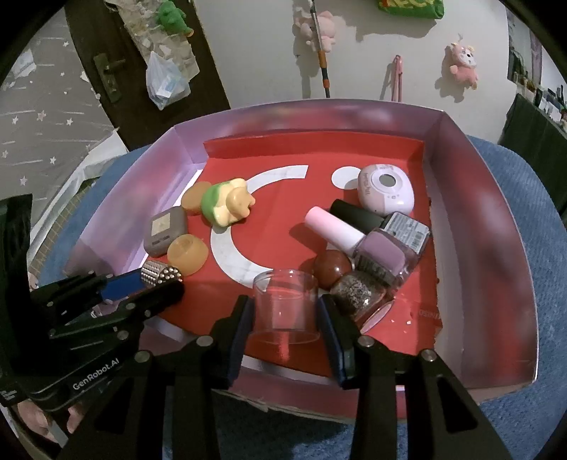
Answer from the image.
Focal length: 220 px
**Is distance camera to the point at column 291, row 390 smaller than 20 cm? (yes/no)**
yes

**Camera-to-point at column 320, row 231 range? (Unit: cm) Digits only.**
14

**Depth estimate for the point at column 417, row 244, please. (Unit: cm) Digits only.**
12

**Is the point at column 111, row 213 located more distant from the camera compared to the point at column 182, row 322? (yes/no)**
yes

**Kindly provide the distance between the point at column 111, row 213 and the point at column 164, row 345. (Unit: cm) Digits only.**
14

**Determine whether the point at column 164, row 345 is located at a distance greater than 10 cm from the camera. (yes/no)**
yes

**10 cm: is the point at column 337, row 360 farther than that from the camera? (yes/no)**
no

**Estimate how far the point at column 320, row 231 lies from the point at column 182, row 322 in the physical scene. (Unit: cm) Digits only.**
12

